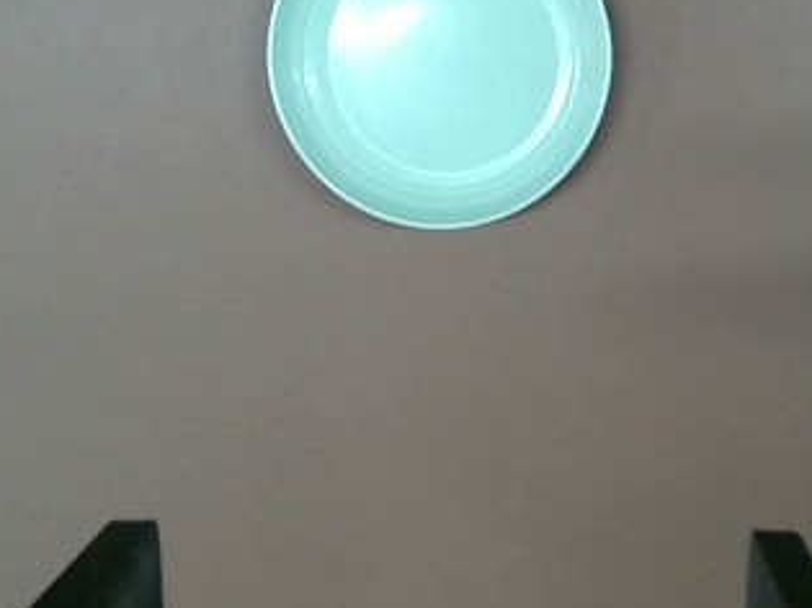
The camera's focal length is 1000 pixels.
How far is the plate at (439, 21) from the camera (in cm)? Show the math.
Real size ≈ 19.8 cm
Opposite edges: (269, 55), (609, 55)
Size in pixels = 609 - 269 = 340 px
Depth = focal length · real size / size in pixels = 1000 · 19.8 / 340 = 58.2 cm
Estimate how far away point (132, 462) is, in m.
0.644
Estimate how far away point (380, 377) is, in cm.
63.4
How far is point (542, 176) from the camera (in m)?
0.593
